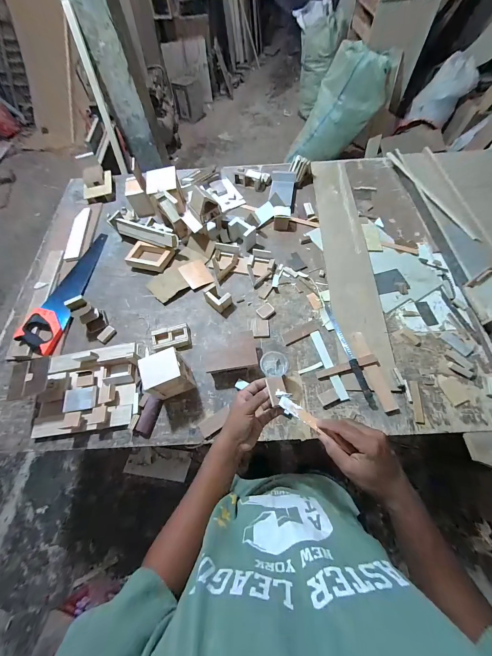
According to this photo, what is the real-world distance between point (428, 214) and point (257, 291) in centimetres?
76.2

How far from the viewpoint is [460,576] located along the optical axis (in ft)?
0.991

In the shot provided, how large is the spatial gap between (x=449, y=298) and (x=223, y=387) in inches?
31.82

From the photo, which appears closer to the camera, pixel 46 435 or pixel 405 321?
pixel 46 435

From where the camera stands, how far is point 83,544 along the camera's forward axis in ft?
4.189

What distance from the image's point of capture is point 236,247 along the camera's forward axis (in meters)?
0.923

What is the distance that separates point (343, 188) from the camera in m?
1.073

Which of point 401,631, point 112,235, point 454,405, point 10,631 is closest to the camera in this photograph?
point 401,631

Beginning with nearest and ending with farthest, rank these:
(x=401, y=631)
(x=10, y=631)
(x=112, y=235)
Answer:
(x=401, y=631), (x=112, y=235), (x=10, y=631)

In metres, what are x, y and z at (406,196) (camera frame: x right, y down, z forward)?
(0.698, -0.572, 1.041)

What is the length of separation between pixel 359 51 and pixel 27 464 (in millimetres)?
3668

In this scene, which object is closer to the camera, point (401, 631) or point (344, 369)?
point (401, 631)

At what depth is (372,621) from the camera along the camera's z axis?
19.8cm

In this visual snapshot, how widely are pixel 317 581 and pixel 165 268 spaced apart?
2.914 feet

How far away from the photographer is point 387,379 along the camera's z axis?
0.678 metres

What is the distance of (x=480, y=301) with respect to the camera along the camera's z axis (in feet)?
2.367

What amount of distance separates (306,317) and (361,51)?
7.761 ft

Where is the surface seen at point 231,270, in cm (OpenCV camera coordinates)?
(-5.4, -21.2, 88.3)

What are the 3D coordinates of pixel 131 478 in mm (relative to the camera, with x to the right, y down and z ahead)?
(-648, 849, 1358)

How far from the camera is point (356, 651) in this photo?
180 millimetres

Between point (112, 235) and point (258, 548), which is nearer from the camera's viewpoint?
point (258, 548)

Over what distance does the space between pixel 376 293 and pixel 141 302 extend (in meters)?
0.813

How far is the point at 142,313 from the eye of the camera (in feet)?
2.753
